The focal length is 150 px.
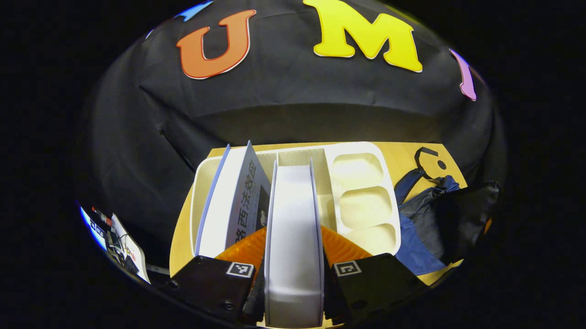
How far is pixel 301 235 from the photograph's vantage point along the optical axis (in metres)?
0.105

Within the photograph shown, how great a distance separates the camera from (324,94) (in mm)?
370

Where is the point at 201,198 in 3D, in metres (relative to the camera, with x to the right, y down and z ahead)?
(-0.174, 0.069, 0.233)

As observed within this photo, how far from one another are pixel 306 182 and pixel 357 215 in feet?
0.360

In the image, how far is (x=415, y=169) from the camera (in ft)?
1.234

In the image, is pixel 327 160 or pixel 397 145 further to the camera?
pixel 397 145

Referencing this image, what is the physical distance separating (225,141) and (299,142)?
305 mm

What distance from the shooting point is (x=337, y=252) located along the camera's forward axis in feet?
0.275

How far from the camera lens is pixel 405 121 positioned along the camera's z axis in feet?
1.261

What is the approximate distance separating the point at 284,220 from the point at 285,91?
15.74 inches

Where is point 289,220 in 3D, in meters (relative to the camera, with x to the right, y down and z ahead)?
(-0.003, 0.052, 0.118)

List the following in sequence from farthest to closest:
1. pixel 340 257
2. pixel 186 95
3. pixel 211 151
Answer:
pixel 211 151
pixel 186 95
pixel 340 257

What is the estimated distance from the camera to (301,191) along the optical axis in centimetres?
14.4

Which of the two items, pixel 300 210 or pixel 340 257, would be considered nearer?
pixel 340 257

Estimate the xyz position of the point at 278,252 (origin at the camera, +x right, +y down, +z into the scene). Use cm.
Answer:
(-1.1, 7.3, 9.1)

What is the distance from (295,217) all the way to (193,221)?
7.74 inches

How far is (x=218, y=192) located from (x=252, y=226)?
2.47 inches

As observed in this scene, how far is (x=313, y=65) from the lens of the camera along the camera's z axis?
30.3 cm

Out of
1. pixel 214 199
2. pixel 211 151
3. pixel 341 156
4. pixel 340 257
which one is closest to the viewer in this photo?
pixel 340 257

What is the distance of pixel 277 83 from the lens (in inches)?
14.05

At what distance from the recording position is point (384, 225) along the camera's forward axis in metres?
0.173

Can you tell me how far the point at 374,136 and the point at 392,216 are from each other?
0.407 metres

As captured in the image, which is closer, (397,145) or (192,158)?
(397,145)
